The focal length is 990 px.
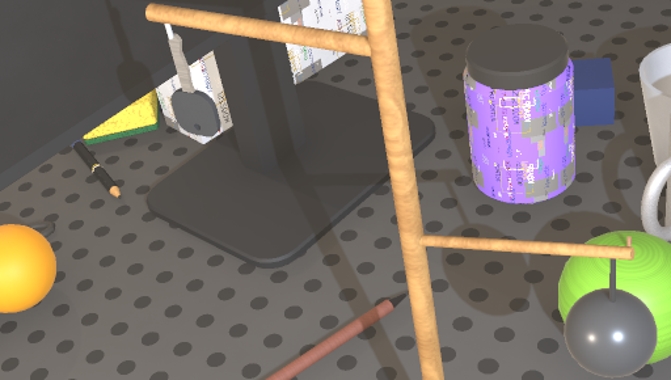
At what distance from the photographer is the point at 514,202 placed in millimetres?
763

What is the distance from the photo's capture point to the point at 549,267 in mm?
710

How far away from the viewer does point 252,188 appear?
0.826 meters

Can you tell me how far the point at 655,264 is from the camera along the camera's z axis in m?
0.591

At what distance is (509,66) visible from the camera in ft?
2.309

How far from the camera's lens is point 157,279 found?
2.517 feet

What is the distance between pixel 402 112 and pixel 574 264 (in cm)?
23.4

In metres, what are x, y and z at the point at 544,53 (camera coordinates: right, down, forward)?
(0.148, -0.097, 0.710)

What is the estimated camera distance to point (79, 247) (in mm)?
816

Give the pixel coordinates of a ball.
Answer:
(611, 333)

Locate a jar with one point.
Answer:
(520, 113)

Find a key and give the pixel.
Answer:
(190, 101)

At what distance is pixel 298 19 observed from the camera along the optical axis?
3.065 ft

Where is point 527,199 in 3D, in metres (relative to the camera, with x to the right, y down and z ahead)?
(0.145, 0.007, 0.758)

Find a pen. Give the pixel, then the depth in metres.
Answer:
(320,351), 0.669 metres
